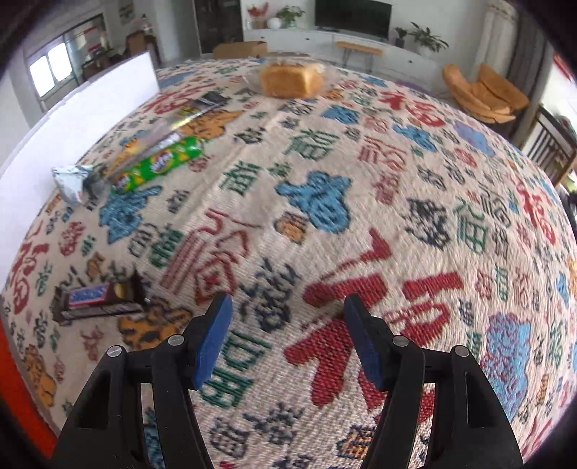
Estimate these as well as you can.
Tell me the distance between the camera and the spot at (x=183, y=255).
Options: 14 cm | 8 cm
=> 14 cm
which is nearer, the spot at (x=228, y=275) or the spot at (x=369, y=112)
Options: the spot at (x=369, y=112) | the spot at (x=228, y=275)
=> the spot at (x=228, y=275)
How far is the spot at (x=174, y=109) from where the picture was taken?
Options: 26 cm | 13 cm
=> 26 cm
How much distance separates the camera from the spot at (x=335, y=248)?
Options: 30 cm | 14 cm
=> 14 cm
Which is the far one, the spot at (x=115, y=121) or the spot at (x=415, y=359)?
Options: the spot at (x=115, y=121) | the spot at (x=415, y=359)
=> the spot at (x=115, y=121)
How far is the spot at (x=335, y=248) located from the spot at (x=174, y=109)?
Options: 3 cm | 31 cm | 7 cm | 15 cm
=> 31 cm
